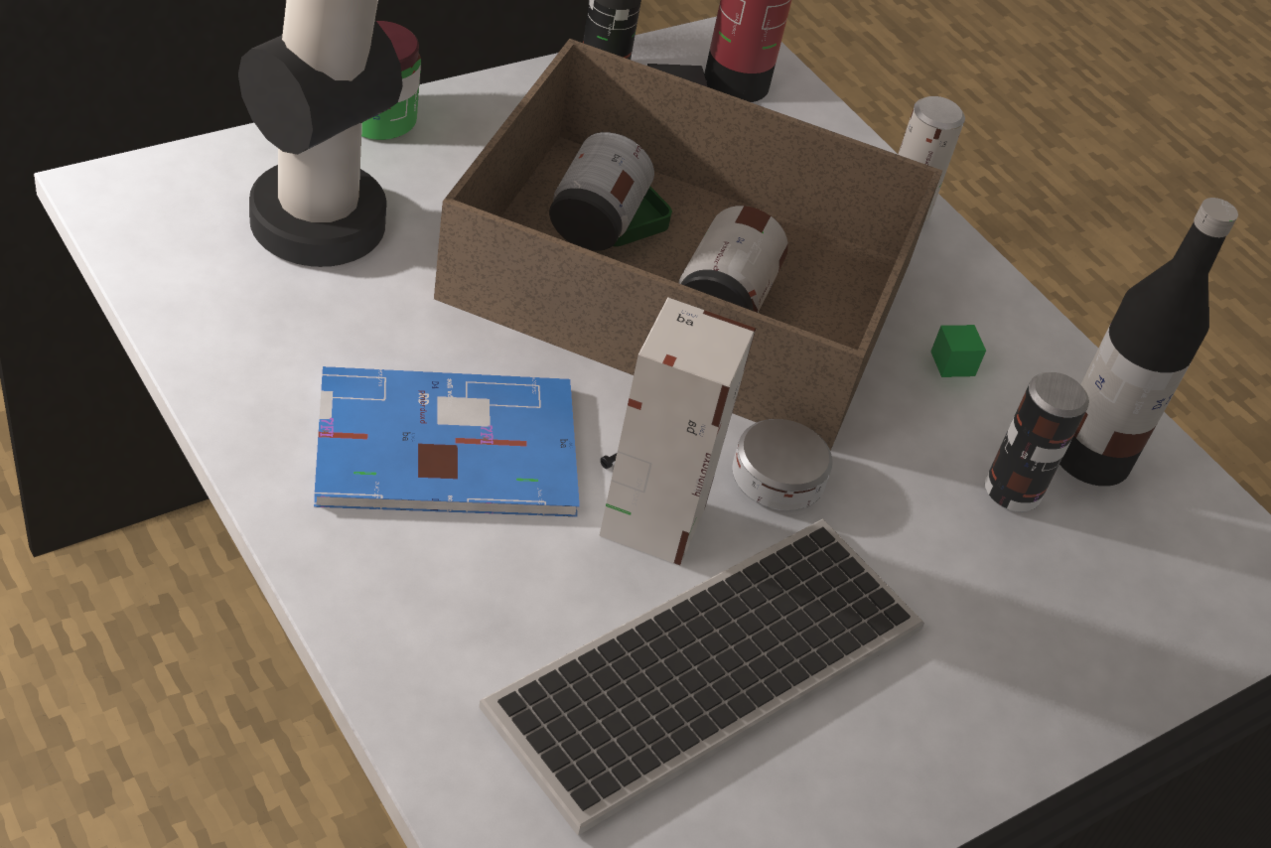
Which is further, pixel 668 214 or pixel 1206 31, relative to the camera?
pixel 1206 31

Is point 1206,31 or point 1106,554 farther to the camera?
point 1206,31

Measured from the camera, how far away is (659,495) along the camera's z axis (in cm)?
137.0

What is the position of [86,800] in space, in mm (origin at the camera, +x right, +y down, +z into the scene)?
(-695, 477, 2135)

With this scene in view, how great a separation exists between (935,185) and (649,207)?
11.50 inches

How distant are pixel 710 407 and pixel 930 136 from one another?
1.812ft

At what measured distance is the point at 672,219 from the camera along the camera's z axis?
1726 millimetres

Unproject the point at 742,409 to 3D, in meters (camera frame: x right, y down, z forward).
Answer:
(0.098, -0.013, 1.545)

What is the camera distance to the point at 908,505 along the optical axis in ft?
4.95

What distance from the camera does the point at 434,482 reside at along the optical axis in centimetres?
142.3

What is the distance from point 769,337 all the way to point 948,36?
239.9cm

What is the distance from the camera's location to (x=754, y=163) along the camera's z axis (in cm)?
172.4

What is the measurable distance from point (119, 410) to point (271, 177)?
2.484ft

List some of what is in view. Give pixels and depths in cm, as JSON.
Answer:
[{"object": "cube", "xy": [958, 351], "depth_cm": 160.7}, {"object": "keyboard", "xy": [697, 673], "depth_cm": 132.6}]

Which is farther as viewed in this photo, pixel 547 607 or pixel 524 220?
pixel 524 220

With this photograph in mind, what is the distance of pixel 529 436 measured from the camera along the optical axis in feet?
4.84

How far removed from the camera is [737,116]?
1.69 m

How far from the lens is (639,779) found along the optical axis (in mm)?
1256
